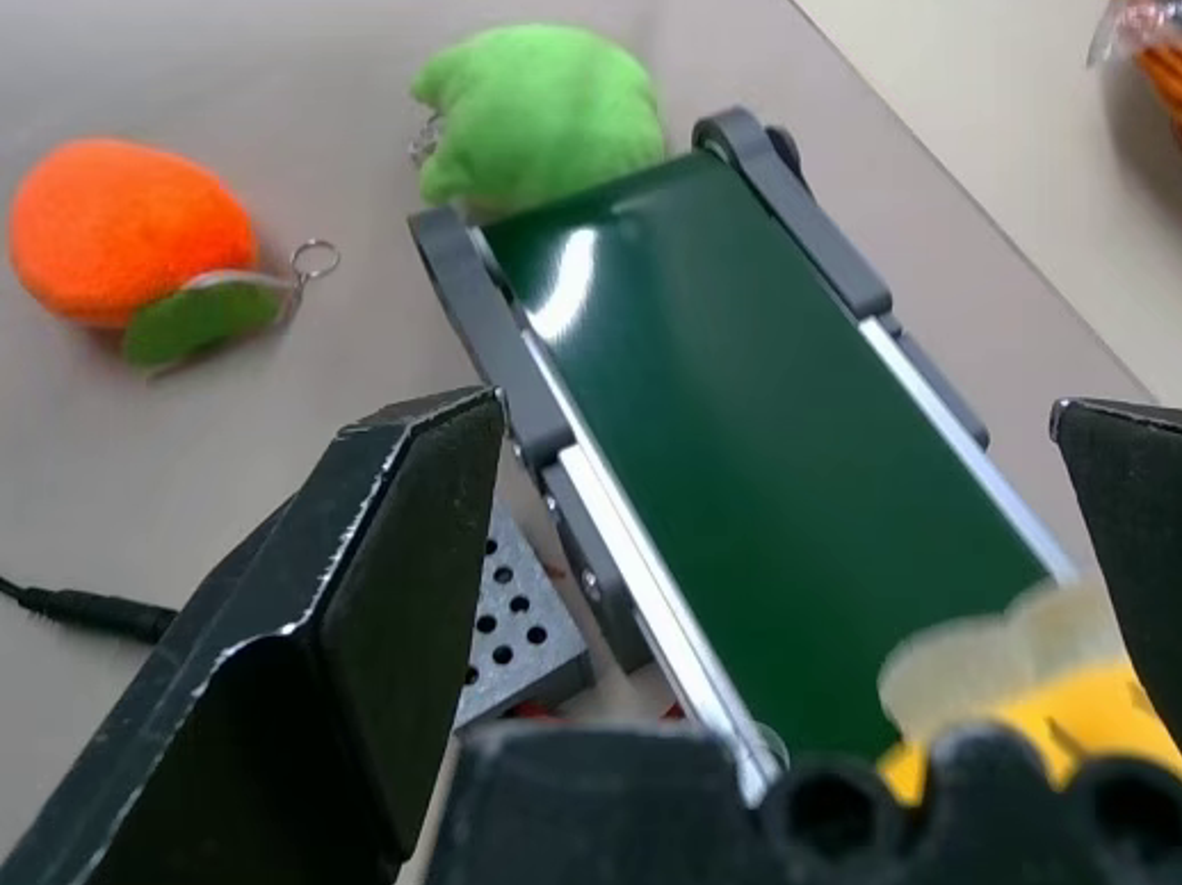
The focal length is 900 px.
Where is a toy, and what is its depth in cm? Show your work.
Position in the image: (544, 108)
Edge pixels: (438, 133), (653, 90)
Span in the image = sqrt((653 - 438)^2 + (133 - 90)^2) = 219 px
True span ≈ 8.1 cm
Depth = focal length * true span / span in the image = 900 * 8.1 / 219 = 33.3 cm
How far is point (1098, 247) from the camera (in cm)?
36.5
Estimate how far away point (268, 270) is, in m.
0.331
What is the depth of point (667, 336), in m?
0.257
